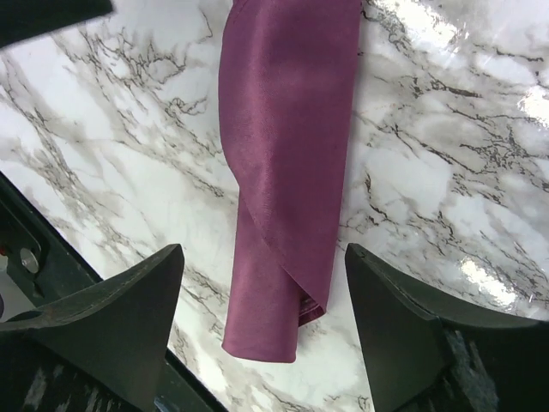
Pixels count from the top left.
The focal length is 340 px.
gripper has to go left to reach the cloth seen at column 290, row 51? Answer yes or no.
No
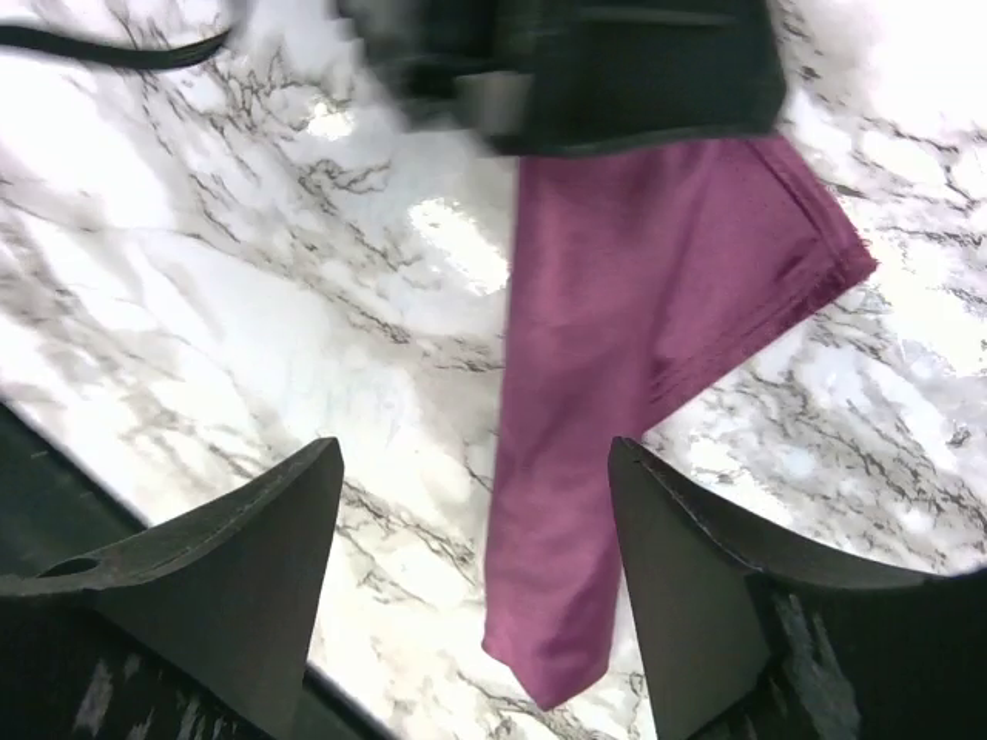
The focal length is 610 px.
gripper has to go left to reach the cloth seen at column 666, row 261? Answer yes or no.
No
